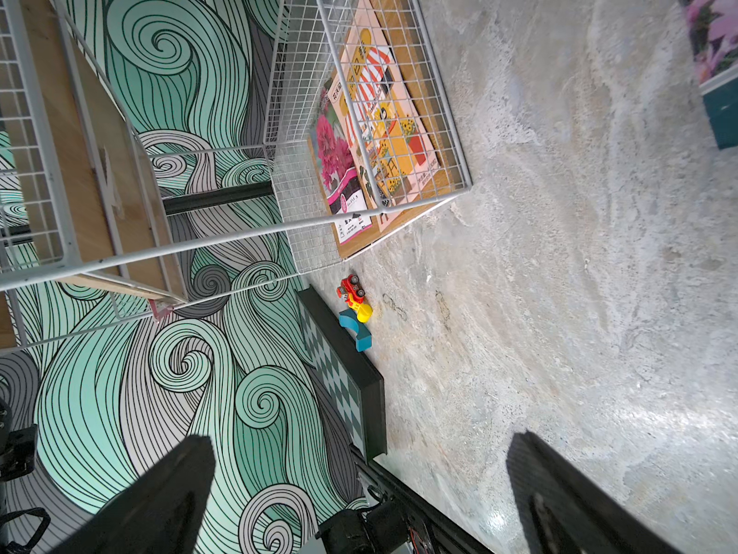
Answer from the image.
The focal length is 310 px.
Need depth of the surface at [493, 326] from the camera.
approximately 25.9 cm
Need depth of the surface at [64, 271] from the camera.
approximately 12.8 cm
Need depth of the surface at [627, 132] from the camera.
approximately 15.0 cm
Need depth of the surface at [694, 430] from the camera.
approximately 16.1 cm
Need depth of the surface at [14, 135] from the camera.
approximately 13.6 cm
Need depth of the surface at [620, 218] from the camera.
approximately 16.2 cm
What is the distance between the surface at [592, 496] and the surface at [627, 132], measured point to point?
approximately 15.5 cm
